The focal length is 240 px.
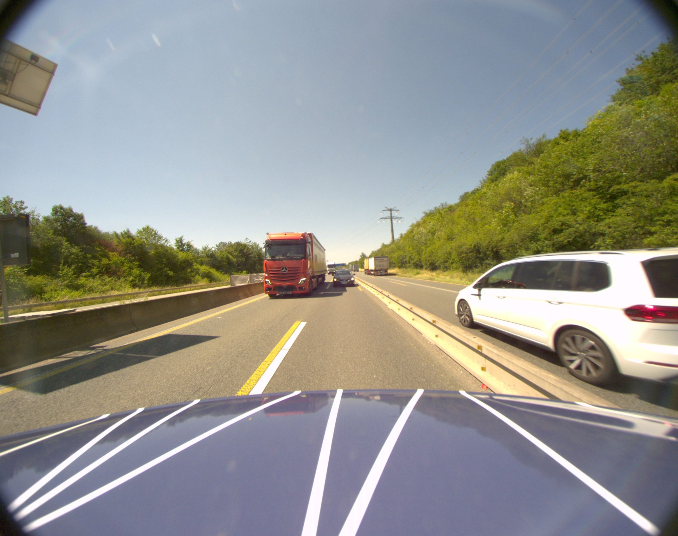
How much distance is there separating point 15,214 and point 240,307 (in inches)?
1344

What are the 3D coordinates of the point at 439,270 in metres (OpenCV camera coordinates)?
(13.08, -0.07, 31.43)

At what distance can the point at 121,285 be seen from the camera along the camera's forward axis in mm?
30239

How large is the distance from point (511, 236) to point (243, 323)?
18545mm

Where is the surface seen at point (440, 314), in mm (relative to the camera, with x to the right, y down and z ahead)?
(3324, 1461, 7921)

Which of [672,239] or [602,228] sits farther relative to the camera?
[602,228]

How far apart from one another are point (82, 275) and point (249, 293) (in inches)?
1085

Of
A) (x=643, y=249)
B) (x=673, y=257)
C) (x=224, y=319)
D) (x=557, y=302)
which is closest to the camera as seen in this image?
(x=557, y=302)

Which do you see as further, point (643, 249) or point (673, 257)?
point (643, 249)

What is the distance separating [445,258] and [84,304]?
37.3 m

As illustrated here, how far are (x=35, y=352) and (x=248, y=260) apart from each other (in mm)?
75524

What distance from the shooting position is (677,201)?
9.52 m

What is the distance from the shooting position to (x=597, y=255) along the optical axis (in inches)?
474

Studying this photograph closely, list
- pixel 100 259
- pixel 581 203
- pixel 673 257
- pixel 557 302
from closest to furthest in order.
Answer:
pixel 557 302 → pixel 673 257 → pixel 581 203 → pixel 100 259

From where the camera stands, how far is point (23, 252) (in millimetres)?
5100

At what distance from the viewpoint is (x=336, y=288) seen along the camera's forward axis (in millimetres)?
19260

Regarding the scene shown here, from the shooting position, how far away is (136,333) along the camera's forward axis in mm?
6783

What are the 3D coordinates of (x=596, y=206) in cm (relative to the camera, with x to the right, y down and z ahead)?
(1436, -357, 1333)

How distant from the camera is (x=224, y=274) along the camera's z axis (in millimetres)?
59124

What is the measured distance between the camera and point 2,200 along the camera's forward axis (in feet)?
82.8

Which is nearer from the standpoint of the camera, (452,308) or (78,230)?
(452,308)

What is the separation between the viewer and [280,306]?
10921mm

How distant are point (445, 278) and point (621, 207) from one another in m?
12.4
